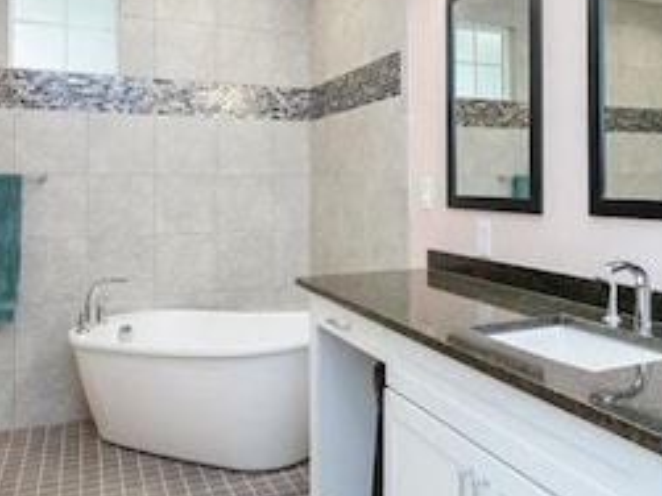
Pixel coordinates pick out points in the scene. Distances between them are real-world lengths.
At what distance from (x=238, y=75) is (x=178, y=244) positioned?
0.96m

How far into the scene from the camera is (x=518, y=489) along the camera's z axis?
4.02 feet

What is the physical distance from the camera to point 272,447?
117 inches

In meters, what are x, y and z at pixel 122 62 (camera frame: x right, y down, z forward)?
(-1.04, -0.97, 3.60)

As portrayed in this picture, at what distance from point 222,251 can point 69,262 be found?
2.43 feet

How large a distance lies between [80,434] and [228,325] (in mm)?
824

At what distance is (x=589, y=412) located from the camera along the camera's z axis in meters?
0.99

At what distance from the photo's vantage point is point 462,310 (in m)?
1.81

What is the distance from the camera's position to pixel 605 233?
175 cm

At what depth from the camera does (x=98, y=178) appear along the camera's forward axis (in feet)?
11.9

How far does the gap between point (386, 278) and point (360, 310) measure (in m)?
0.58

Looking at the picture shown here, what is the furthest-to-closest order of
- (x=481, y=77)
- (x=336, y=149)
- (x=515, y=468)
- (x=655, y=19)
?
1. (x=336, y=149)
2. (x=481, y=77)
3. (x=655, y=19)
4. (x=515, y=468)

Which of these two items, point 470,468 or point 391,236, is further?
point 391,236

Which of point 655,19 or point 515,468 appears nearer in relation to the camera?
point 515,468

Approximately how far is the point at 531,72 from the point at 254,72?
2.12 metres

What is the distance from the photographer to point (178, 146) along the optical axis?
3715 millimetres

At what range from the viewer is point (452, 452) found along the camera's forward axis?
1447 mm

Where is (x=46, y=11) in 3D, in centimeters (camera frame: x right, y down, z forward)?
(-140, -120, 355)

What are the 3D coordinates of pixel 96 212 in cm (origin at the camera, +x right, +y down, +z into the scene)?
(-115, -20, 363)

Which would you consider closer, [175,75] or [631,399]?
[631,399]

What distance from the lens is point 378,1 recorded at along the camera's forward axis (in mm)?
2969

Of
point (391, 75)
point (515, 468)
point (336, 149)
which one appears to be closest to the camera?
point (515, 468)

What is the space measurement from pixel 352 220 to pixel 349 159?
0.30 meters
